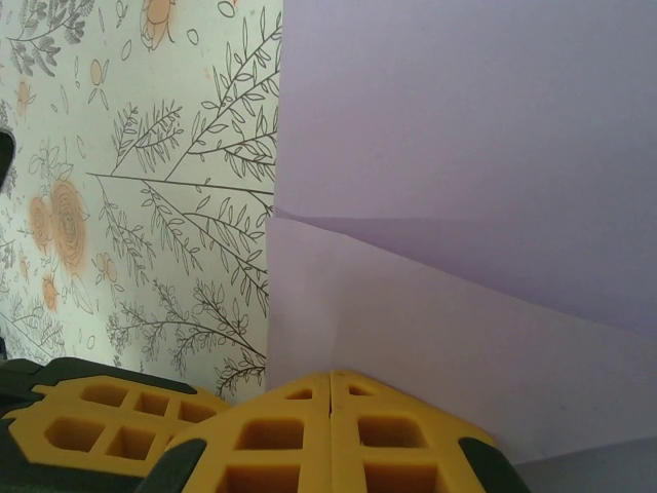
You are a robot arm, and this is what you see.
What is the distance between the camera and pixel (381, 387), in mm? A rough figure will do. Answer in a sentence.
I'd estimate 82 mm.

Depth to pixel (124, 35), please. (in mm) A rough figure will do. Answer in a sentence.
It's 136 mm away.

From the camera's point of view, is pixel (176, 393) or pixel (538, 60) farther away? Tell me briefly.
Probably pixel (176, 393).

